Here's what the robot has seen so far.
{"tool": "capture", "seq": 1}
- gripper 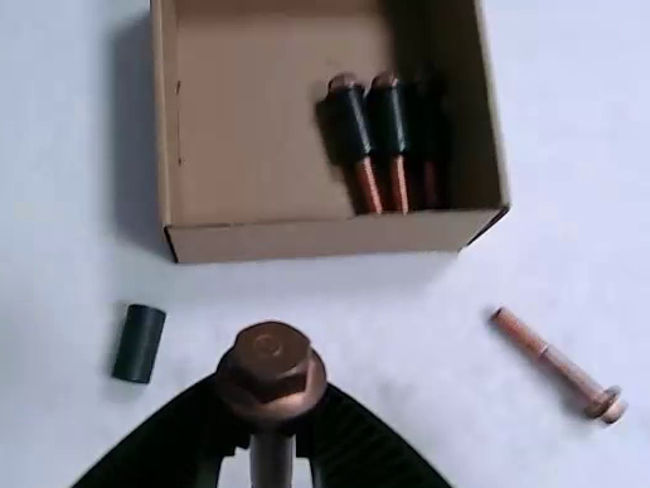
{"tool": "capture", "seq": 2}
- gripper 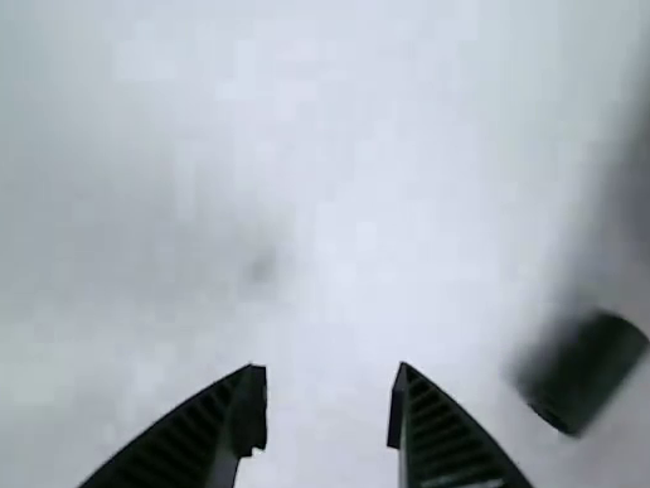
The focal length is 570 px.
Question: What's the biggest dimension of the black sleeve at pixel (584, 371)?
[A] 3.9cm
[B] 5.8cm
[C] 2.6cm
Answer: [A] 3.9cm

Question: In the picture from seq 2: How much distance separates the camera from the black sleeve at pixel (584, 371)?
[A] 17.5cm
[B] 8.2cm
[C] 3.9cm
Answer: [A] 17.5cm

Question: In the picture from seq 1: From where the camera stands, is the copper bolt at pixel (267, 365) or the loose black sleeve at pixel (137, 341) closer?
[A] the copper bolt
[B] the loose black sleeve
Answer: [A] the copper bolt

